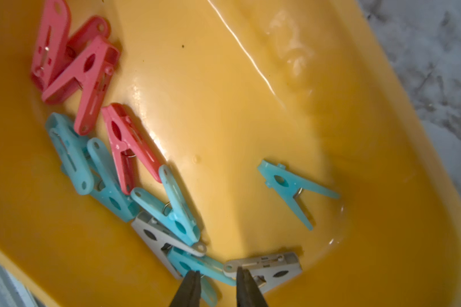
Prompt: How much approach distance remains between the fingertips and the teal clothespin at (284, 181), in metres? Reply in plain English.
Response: Projected onto the approach axis, the distance from the fingertips to the teal clothespin at (284, 181) comes to 0.05 m.

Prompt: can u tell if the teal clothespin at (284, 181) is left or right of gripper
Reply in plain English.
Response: To line up with the teal clothespin at (284, 181), the gripper must shift right.

